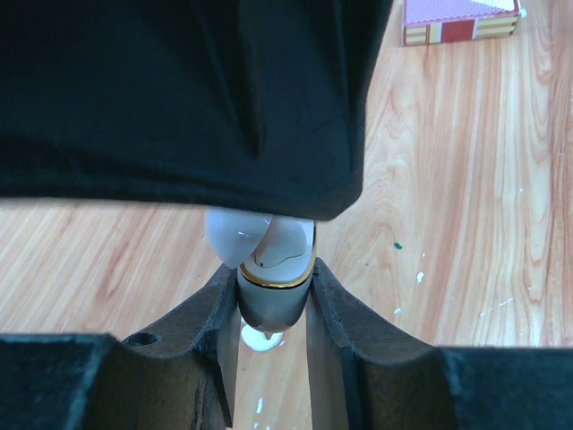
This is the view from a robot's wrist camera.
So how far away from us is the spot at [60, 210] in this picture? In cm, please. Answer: about 36.0 centimeters
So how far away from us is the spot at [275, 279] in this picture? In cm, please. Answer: about 10.4 centimeters
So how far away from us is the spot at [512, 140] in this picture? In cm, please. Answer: about 28.0 centimeters
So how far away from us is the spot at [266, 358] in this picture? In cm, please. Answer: about 24.3 centimeters
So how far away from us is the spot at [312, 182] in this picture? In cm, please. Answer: about 7.2 centimeters
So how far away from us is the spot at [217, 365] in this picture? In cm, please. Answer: about 7.8 centimeters
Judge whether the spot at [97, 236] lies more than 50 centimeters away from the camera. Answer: no
